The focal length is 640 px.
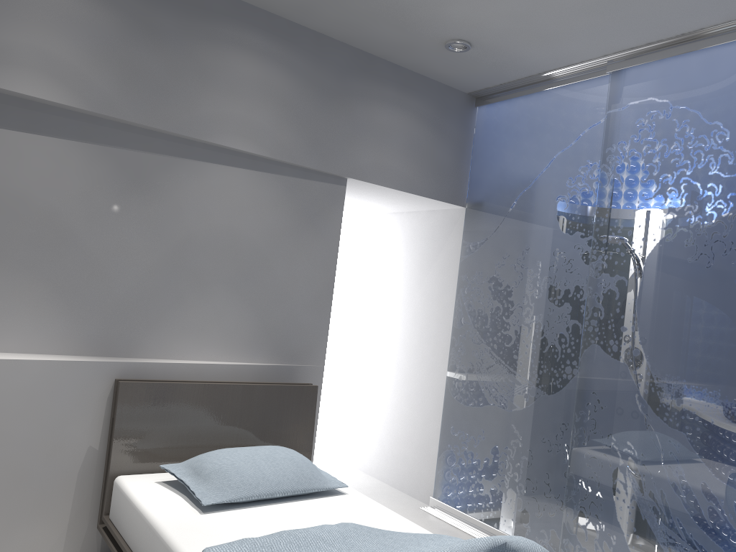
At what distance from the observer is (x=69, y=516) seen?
9.14 ft

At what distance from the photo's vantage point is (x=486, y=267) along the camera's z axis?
4.02 m

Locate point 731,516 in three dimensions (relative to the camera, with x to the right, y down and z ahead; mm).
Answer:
(1526, 1010, 2677)

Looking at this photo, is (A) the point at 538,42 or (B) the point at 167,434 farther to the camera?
(A) the point at 538,42

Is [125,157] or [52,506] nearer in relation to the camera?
[52,506]

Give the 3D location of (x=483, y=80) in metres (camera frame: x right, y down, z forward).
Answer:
(0.72, -1.22, 3.98)

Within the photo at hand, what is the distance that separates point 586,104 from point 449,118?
0.92m

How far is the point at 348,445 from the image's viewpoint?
199 inches

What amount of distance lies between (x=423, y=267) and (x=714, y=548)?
2.46m

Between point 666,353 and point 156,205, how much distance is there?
253cm

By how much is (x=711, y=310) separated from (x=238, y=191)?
234cm

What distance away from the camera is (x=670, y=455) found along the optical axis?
9.56 feet

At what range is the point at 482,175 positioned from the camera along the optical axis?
4153 mm

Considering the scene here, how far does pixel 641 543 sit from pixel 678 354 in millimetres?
899

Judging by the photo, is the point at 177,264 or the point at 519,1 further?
the point at 177,264

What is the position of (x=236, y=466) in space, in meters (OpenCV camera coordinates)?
(-0.55, 0.80, 2.66)

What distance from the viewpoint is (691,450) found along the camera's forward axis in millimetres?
2843

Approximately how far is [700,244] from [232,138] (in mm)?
2305

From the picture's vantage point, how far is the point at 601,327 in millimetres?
3280

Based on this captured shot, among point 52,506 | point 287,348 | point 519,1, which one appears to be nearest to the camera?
point 52,506

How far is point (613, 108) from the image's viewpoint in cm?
338

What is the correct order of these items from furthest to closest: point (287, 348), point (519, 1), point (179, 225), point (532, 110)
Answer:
point (532, 110), point (287, 348), point (179, 225), point (519, 1)

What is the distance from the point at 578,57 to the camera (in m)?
3.45
